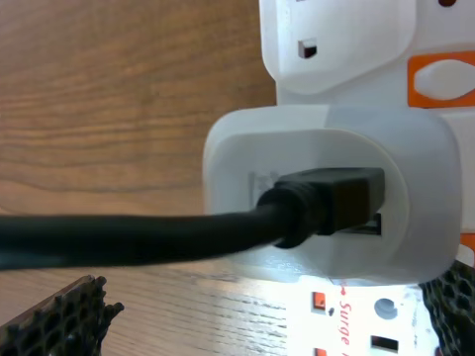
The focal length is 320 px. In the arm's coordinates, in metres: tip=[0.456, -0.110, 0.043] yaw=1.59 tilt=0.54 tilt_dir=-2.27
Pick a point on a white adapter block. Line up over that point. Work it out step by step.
White adapter block: at (236, 159)
Spot straight below the gripper: (303, 244)
Offset right in the image ~ -0.004 m
Offset up in the image ~ 0.039 m
Image right, in the arm's axes = (cos(yaw), sin(yaw)) = (cos(1.59), sin(1.59)) = (-0.019, 1.000)
Image up, in the arm's axes = (-sin(yaw), cos(yaw)) = (-1.000, -0.019)
Move = offset right * image right + offset up * image up = -0.004 * (-0.019, 1.000) + 0.039 * (-1.000, -0.019) = (-0.039, -0.005) m
Target = tip + move = (0.456, -0.110) + (-0.039, -0.005) = (0.417, -0.115) m
Distance to move = sqrt((-0.039)**2 + (-0.005)**2) = 0.039 m
Already lined up (within 0.02 m)? 0.039 >= 0.02, so no
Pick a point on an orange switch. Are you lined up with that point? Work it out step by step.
Orange switch: at (444, 79)
Spot straight below the gripper: (303, 244)
Offset right in the image ~ 0.050 m
Offset up in the image ~ 0.063 m
Image right, in the arm's axes = (cos(yaw), sin(yaw)) = (cos(1.59), sin(1.59)) = (-0.019, 1.000)
Image up, in the arm's axes = (-sin(yaw), cos(yaw)) = (-1.000, -0.019)
Move = offset right * image right + offset up * image up = 0.050 * (-0.019, 1.000) + 0.063 * (-1.000, -0.019) = (-0.064, 0.049) m
Target = tip + move = (0.456, -0.110) + (-0.064, 0.049) = (0.392, -0.061) m
Distance to move = sqrt((-0.064)**2 + 0.049**2) = 0.081 m
Lined up (within 0.02 m)? 0.081 >= 0.02, so no
